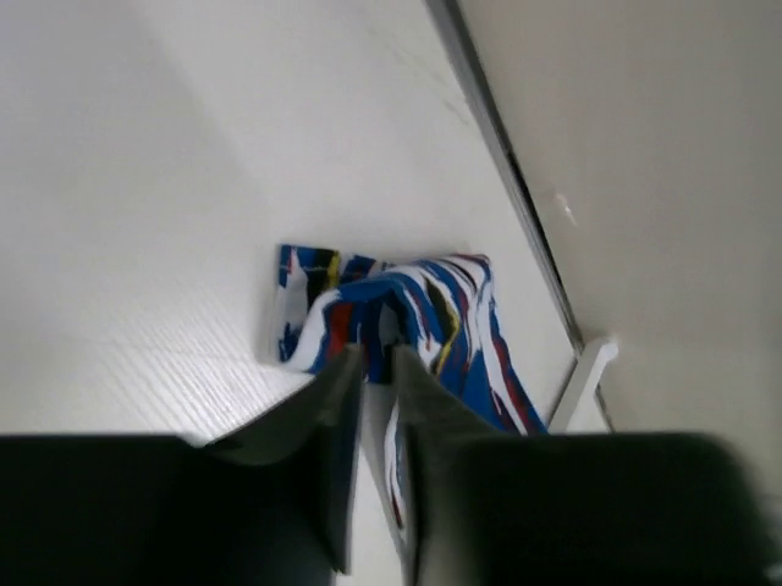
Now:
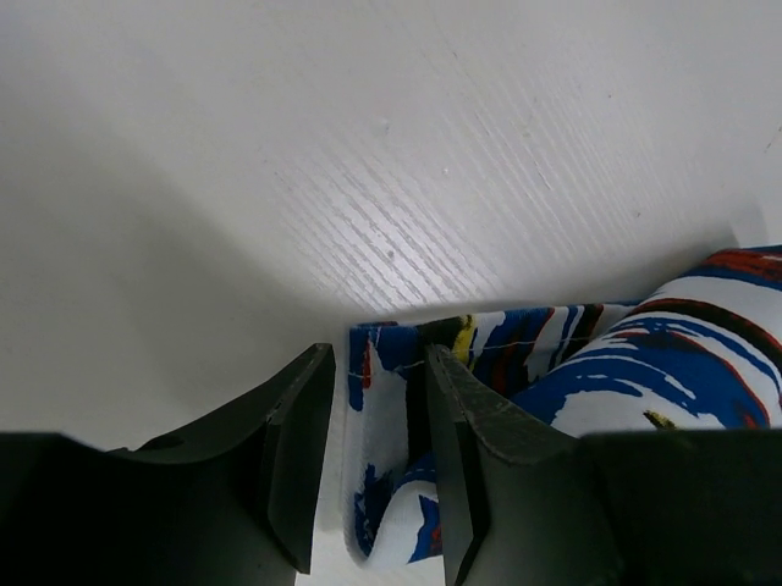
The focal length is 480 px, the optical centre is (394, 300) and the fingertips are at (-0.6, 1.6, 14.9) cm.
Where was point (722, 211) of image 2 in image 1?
[450, 238]
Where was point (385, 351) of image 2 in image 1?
[300, 257]
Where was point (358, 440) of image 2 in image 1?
[282, 306]
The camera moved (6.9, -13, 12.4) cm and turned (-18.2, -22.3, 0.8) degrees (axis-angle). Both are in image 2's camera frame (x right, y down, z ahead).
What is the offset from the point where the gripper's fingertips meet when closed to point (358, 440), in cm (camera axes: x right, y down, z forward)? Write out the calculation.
In image 1: (282, 306)
Lens distortion: small
Corrected for the turn = (282, 306) rotated by (18.2, 22.3, -0.8) degrees = (471, 148)
Disparity in y = 148 − 440 = -292 px
Pixels from centre = 148 − 300 = -152 px
Depth = (focal length × move down − pixels from centre × move ahead) / disparity = (480 × (-13) − (-152) × 12.4) / (-292) = (-6240 − (-1884.8)) / (-292) = -4355.2 / (-292) = 14.9 cm
Right of the camera = (x − centre x) × depth / focal length = (358 − 394) × 14.9 / 480 = -1.1 cm
Down from the camera = (y − centre y) × depth / focal length = (440 − 300) × 14.9 / 480 = 4.3 cm
Offset = (right, down, depth) − fingertips = (-1.1, 4.3, 14.9) − (-0.6, 1.6, 14.9) = (-0.5, 2.7, 0.0) cm
Would the fingertips close on that exact spot? maybe
